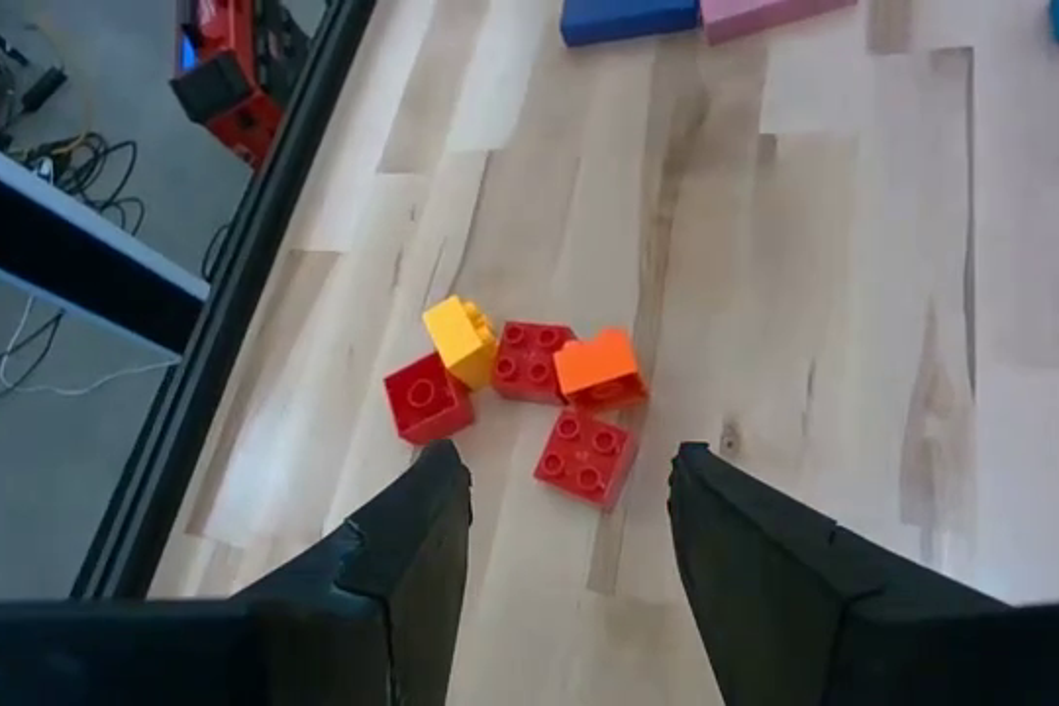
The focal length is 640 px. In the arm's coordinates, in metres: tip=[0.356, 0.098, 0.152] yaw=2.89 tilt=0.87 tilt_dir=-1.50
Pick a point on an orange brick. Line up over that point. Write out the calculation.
Orange brick: pixel (597, 365)
Spot straight below the gripper: (685, 582)
Offset right in the picture ≈ -0.022 m
Offset up in the picture ≈ 0.080 m
Picture right, in the arm's axes = (cos(yaw), sin(yaw)) = (cos(2.89), sin(2.89)) = (-0.969, 0.249)
Picture up, in the arm's axes = (-sin(yaw), cos(yaw)) = (-0.249, -0.969)
Move = offset right × picture right + offset up × picture up = -0.022 × (-0.969, 0.249) + 0.080 × (-0.249, -0.969) = (0.001, -0.083) m
Target = tip + move = (0.356, 0.098) + (0.001, -0.083) = (0.357, 0.015) m
Length of the move = √(0.001² + (-0.083)²) = 0.083 m
Lined up already (within 0.02 m)? 0.083 ≥ 0.02, so no
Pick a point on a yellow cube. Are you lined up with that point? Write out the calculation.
Yellow cube: pixel (457, 324)
Spot straight below the gripper: (685, 582)
Offset right in the picture ≈ -0.084 m
Offset up in the picture ≈ 0.111 m
Picture right, in the arm's axes = (cos(yaw), sin(yaw)) = (cos(2.89), sin(2.89)) = (-0.969, 0.249)
Picture up, in the arm's axes = (-sin(yaw), cos(yaw)) = (-0.249, -0.969)
Move = offset right × picture right + offset up × picture up = -0.084 × (-0.969, 0.249) + 0.111 × (-0.249, -0.969) = (0.054, -0.128) m
Target = tip + move = (0.356, 0.098) + (0.054, -0.128) = (0.410, -0.030) m
Length of the move = √(0.054² + (-0.128)²) = 0.139 m
Lined up (within 0.02 m)? 0.139 ≥ 0.02, so no
